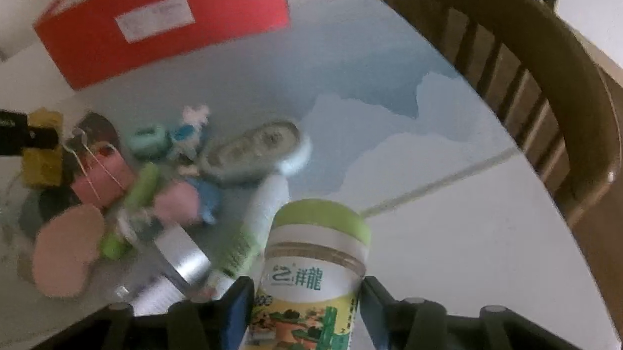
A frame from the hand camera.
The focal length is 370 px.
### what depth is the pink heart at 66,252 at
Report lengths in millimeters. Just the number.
229

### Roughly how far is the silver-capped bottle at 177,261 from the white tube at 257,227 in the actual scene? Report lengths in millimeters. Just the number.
54

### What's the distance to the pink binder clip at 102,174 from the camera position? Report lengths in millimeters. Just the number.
266

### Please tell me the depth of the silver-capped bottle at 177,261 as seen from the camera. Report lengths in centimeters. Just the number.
19.7

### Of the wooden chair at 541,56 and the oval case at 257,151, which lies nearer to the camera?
oval case

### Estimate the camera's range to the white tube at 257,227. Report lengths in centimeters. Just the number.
22.5

